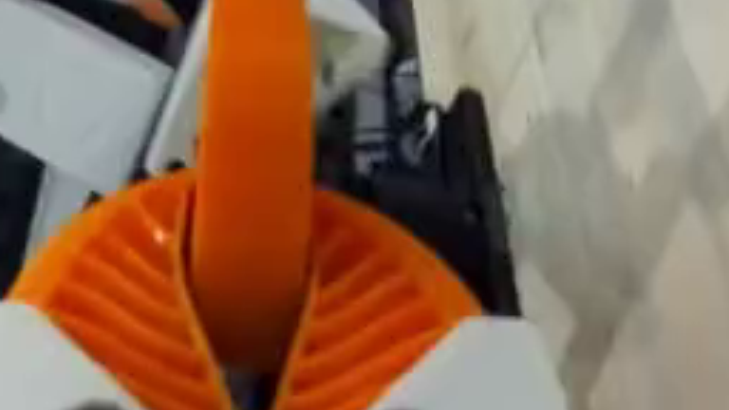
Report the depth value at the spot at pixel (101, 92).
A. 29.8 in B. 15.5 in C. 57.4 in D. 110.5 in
B
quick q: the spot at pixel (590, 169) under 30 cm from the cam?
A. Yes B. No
B
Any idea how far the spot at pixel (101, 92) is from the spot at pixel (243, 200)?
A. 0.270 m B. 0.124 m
A
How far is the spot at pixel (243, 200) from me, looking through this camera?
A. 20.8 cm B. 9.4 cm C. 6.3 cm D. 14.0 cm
D
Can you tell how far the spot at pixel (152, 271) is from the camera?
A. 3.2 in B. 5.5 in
B
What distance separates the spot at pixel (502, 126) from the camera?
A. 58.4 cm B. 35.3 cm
A
